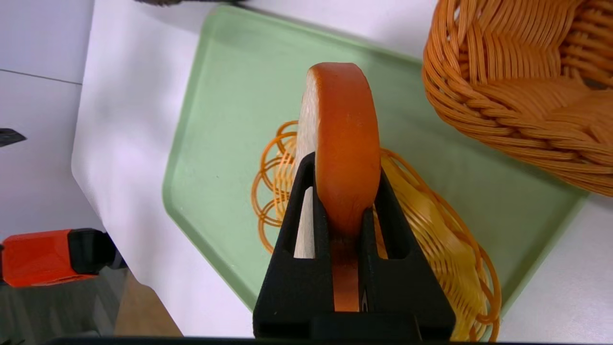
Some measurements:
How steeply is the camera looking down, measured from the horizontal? roughly 52°
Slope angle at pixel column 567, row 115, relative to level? roughly 66°
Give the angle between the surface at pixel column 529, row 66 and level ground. roughly 69°
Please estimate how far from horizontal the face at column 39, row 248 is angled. roughly 84°
